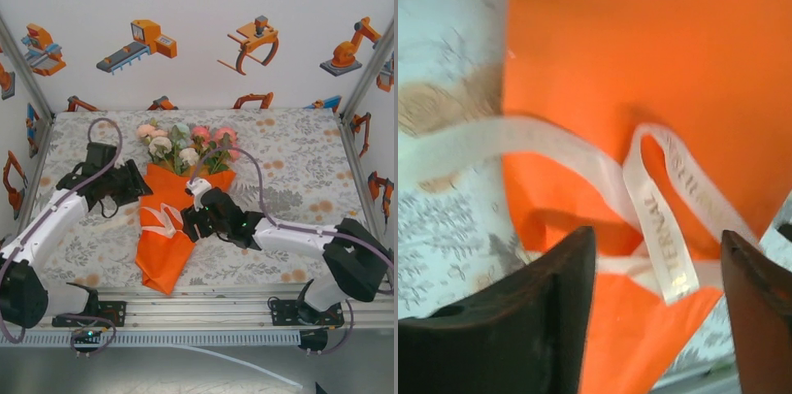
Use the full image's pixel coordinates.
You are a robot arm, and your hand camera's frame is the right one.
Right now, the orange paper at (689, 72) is 0.149 m from the gripper tips.
